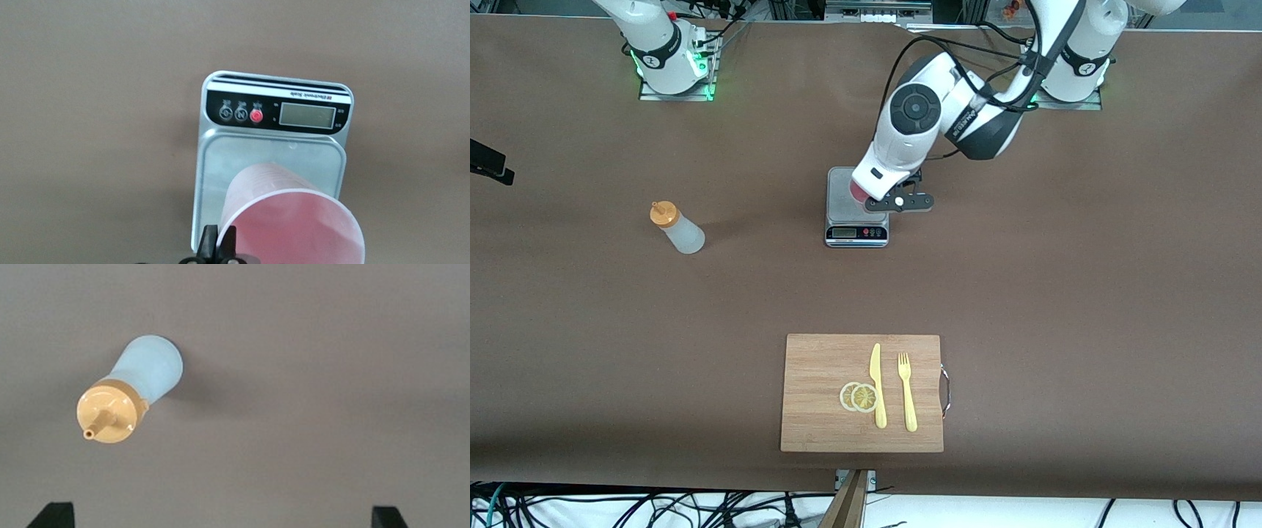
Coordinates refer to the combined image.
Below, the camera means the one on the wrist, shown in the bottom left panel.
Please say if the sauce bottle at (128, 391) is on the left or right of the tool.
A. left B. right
A
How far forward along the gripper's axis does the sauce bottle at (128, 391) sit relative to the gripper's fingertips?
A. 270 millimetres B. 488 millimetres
A
